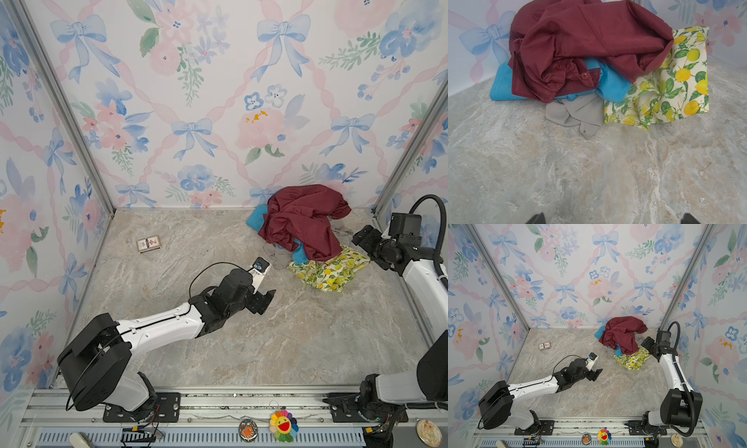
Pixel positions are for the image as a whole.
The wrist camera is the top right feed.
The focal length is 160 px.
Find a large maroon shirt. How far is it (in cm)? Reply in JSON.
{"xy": [585, 33], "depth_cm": 26.7}
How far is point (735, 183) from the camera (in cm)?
26.6
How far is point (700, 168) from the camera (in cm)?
28.1
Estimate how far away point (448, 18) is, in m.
0.334
